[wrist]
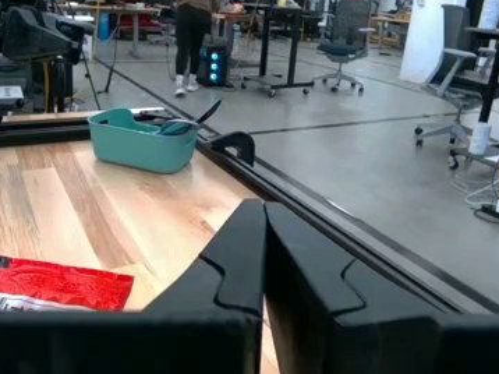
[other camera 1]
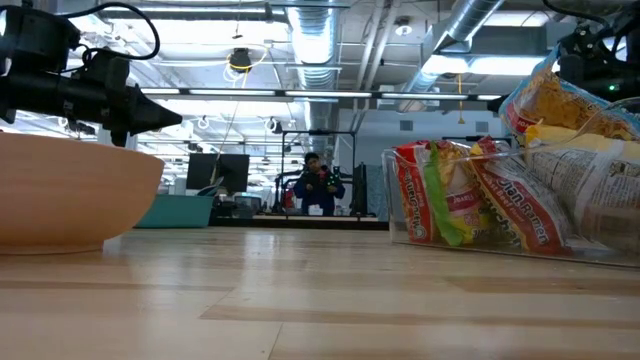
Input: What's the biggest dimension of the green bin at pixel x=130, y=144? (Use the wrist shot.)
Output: 15.4 centimeters
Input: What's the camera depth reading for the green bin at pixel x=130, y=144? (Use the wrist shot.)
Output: 64.4 centimeters
